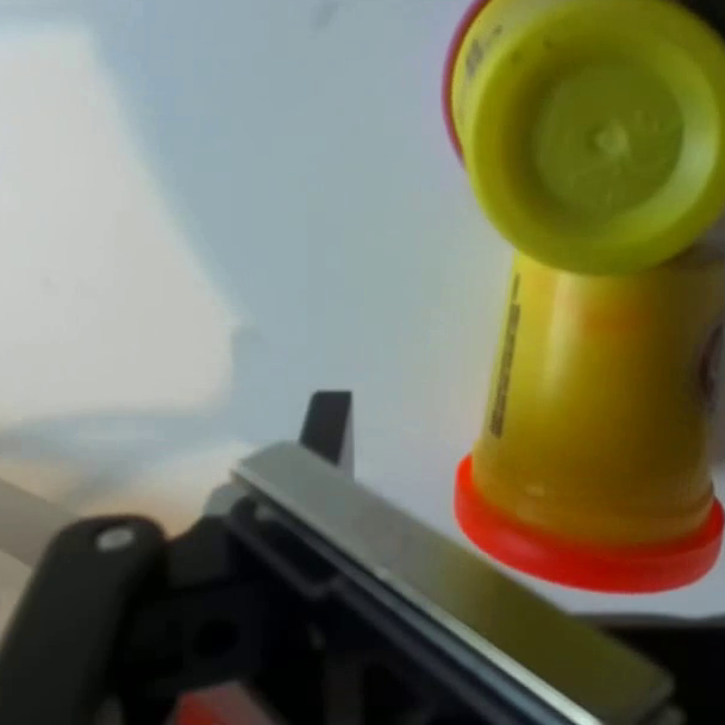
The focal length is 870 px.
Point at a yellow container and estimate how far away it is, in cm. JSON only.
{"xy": [593, 80], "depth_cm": 11.7}
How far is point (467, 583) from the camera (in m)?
0.089
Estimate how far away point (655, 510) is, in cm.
15.1
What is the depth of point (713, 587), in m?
0.207
